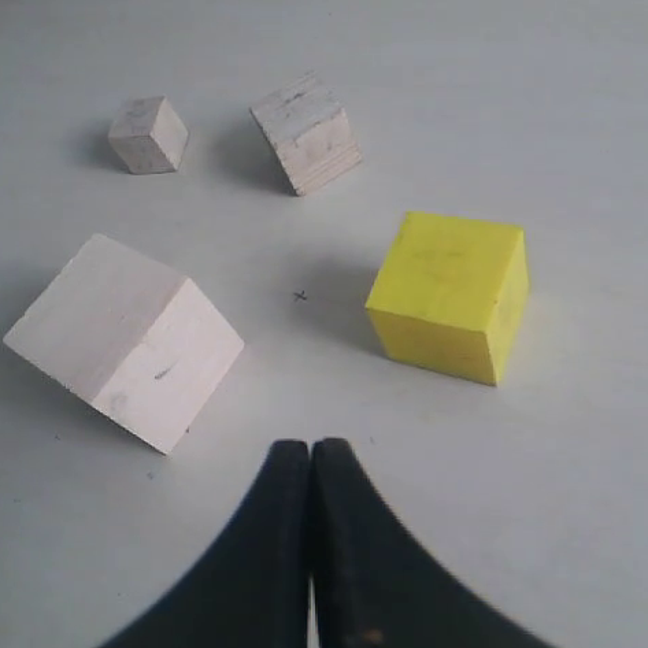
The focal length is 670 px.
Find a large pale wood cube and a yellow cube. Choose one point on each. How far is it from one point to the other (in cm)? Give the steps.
Large pale wood cube: pixel (128, 339), depth ~ 34.1 cm
Yellow cube: pixel (454, 293), depth ~ 31.5 cm
Difference across the image ~ 16.0 cm
Depth difference = 34.1 - 31.5 = 2.6 cm
Total distance = sqrt(difference across the image**2 + depth difference**2) = sqrt(16.0**2 + 2.6**2) = 16.2 cm
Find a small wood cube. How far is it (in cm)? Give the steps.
Position in the image: (304, 133)
Opposite edges: (284, 88), (334, 178)
Apparent size = sqrt((334 - 284)**2 + (178 - 88)**2) = 103 px
True size ~ 6.7 cm
Depth = focal length * true size / apparent size = 670 * 6.7 / 103 = 43.6 cm
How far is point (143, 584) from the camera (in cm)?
35.9
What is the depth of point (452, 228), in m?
0.334
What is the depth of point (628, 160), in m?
0.390
